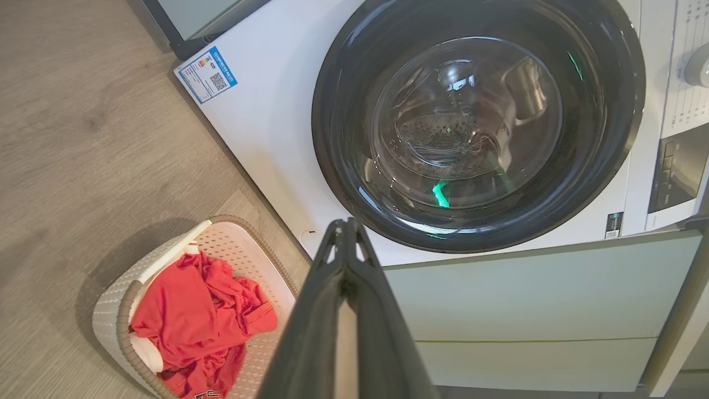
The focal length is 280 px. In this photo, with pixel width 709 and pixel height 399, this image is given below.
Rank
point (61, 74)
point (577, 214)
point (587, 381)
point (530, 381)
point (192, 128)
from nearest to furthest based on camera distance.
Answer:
1. point (61, 74)
2. point (577, 214)
3. point (192, 128)
4. point (587, 381)
5. point (530, 381)

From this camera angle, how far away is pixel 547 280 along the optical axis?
648 millimetres

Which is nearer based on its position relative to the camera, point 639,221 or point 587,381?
point 639,221

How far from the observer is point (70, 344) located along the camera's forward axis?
33.4 centimetres

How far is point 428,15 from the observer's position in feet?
1.115

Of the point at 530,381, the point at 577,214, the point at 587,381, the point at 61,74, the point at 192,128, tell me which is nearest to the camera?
the point at 61,74

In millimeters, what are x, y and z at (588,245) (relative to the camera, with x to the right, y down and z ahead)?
(488, 97, 562)

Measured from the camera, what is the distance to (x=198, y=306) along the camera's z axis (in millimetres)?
423

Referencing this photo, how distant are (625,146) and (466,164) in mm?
225

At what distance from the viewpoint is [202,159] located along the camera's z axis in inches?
22.04

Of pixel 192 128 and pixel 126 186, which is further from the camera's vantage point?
pixel 192 128

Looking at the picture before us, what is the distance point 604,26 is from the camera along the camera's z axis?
0.311 m

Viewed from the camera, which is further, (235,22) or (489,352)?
(489,352)

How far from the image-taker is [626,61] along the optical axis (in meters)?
0.329

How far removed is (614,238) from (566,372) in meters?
0.691

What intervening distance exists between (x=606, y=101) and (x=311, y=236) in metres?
0.622

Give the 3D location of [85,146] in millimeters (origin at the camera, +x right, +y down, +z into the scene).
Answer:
(-398, -78, 387)

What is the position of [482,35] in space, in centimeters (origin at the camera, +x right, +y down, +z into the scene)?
(17.4, -22.3, 36.2)

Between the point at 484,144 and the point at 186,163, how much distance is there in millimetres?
557

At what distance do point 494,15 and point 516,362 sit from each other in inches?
42.82

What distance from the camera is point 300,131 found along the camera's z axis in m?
0.513

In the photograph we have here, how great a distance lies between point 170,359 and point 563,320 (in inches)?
35.99

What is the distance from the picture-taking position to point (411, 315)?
87.9 cm
